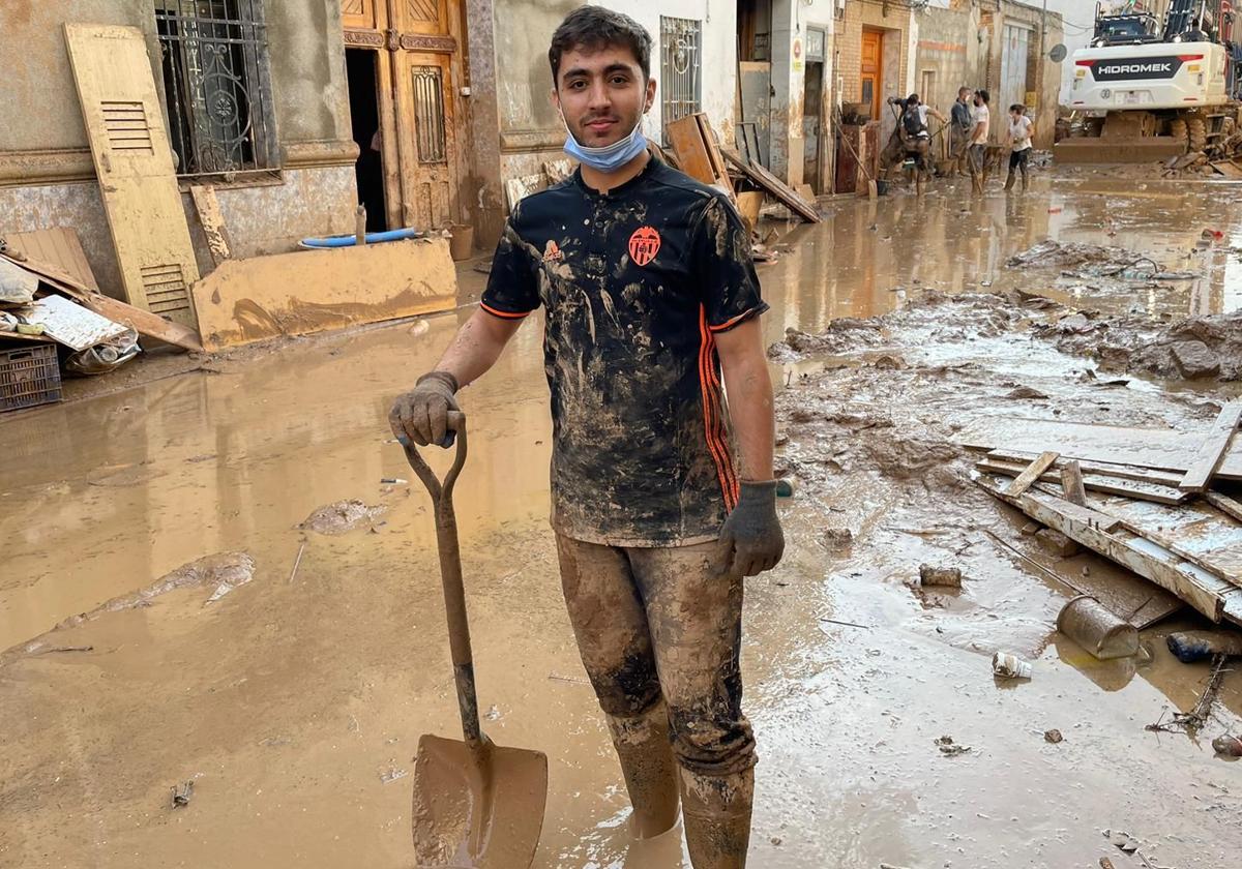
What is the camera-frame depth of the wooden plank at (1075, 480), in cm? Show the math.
Opposite edges: (1069, 459), (1077, 505)
True span across the view: about 19.7 cm
Span in the image = sqrt((1077 - 1069)^2 + (505 - 459)^2) = 47 px
Focal length: about 1030 px
Depth = focal length * true span / span in the image = 1030 * 19.7 / 47 = 431.7 cm
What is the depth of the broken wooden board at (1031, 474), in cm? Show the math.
Opposite edges: (1009, 495), (1053, 452)
True span across the view: about 27.5 cm
Span in the image = sqrt((1053 - 1009)^2 + (495 - 452)^2) = 62 px
Depth = focal length * true span / span in the image = 1030 * 27.5 / 62 = 456.9 cm
